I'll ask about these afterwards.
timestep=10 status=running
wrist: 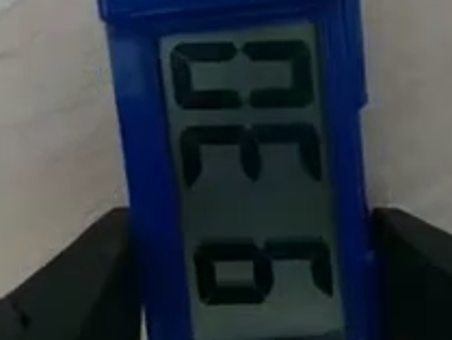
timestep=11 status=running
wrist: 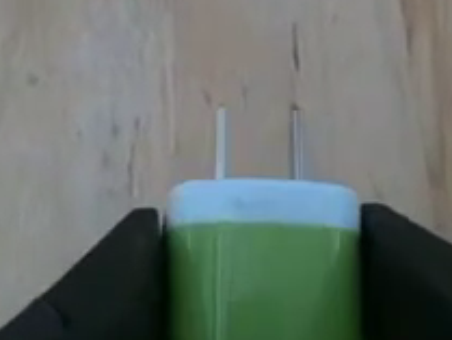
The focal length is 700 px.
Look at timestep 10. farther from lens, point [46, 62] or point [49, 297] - Point [46, 62]
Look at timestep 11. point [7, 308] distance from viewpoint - 12.2 cm
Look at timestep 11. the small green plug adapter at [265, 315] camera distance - 9.3 cm
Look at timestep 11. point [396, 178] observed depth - 13.0 cm
